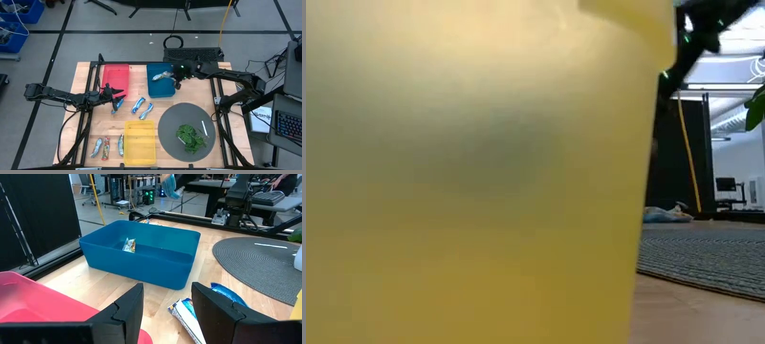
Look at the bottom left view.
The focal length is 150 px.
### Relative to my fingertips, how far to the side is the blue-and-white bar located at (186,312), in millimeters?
42mm to the right.

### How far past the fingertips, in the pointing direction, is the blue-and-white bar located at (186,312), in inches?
Approx. 3.7in.

